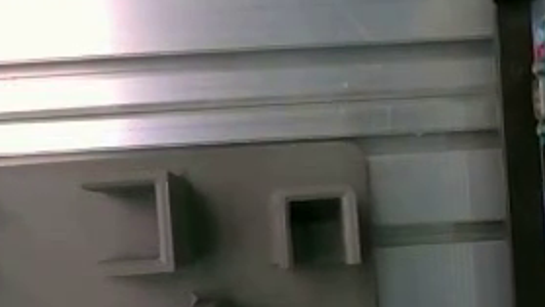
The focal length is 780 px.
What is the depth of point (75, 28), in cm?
33.5
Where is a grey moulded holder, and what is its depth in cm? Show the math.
Location: (313, 219)
Edge pixels: (271, 229), (357, 225)
Apparent span = sqrt((357 - 271)^2 + (229 - 225)^2) = 86 px
Physical span ≈ 3.2 cm
Depth = focal length * physical span / apparent span = 780 * 3.2 / 86 = 29.0 cm
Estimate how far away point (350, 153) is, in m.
0.331
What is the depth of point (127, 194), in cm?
32.6
